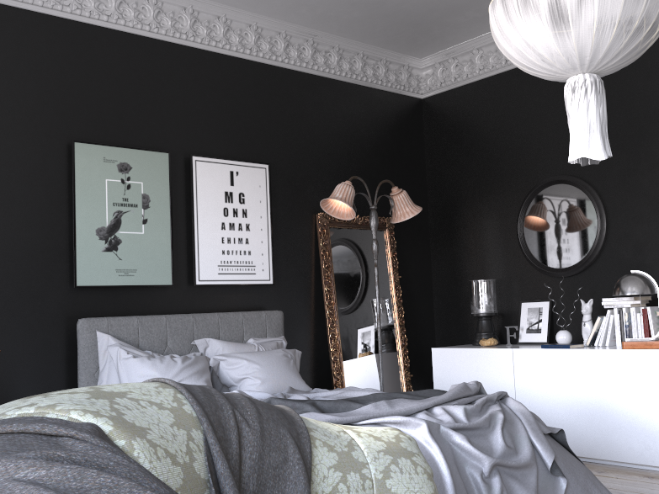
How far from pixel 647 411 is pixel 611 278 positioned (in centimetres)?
133

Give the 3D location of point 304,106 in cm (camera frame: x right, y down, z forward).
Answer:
(-24, -132, 699)

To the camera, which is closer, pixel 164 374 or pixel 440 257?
pixel 164 374

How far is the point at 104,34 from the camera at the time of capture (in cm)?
578

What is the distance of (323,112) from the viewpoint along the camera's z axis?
7143mm

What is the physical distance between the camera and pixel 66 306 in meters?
5.38

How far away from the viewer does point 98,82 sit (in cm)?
571

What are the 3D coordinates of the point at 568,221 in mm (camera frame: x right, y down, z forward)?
(2139, -226, 6633)

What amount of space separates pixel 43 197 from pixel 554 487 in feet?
12.8

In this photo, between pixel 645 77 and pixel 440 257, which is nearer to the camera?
pixel 645 77

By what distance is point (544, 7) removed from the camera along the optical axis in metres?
3.02

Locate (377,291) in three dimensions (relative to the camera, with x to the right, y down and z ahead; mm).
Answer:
(415, 386, 6440)

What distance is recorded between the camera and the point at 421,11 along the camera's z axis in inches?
263

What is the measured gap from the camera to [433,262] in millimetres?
7902

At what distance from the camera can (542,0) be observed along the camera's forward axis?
3012 mm

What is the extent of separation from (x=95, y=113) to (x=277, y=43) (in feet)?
6.29

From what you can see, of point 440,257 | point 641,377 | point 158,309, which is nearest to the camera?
point 641,377

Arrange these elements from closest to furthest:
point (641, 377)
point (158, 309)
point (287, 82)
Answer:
point (641, 377) < point (158, 309) < point (287, 82)

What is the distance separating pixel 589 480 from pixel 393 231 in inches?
145

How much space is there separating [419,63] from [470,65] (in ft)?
2.17

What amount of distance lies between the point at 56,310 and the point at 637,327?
438cm

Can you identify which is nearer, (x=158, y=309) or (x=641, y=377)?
(x=641, y=377)

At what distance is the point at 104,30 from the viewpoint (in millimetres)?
5780
